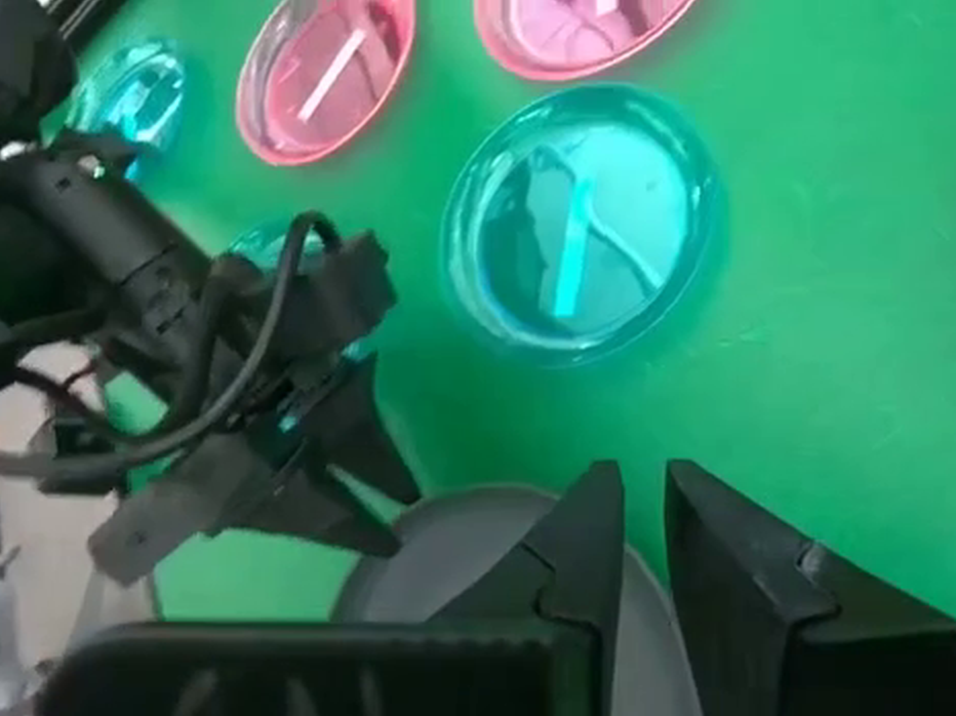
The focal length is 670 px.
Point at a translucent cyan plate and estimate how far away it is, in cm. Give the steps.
Pixel: (583, 202)
Opposite edges: (475, 327), (683, 119)
Size in pixels = √((683 − 475)² + (327 − 119)²) = 294 px
Real size ≈ 15.6 cm
Depth = focal length × real size / size in pixels = 670 × 15.6 / 294 = 35.6 cm
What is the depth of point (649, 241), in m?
0.336
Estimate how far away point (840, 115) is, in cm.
30.9
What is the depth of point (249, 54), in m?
0.492
